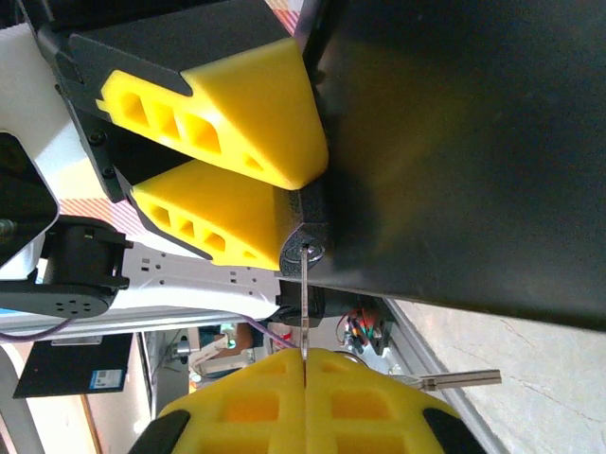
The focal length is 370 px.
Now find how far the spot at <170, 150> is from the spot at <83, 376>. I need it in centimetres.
The distance is about 95 cm.
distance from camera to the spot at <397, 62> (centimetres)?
6 cm.
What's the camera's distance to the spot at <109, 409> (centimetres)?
378 cm from the camera.
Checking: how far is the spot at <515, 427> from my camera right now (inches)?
The depth is 11 in.
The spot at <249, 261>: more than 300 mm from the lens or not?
No
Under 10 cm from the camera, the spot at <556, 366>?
No
